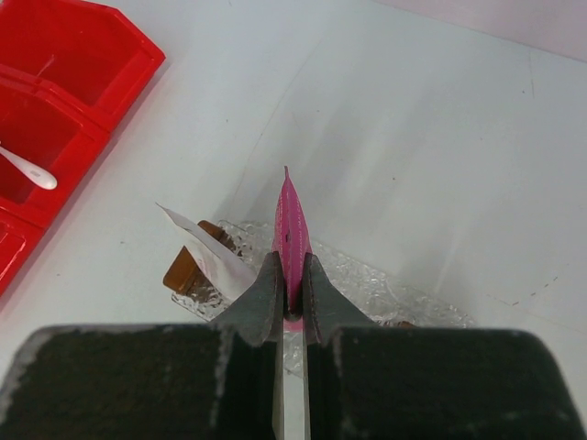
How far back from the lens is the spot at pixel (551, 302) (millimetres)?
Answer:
approximately 320 mm
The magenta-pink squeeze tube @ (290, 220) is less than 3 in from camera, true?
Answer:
no
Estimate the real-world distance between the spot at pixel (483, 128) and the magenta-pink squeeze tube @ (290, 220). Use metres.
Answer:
approximately 0.347 m
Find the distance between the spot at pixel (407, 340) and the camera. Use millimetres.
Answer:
approximately 34 mm
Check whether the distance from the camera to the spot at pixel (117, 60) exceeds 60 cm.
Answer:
no
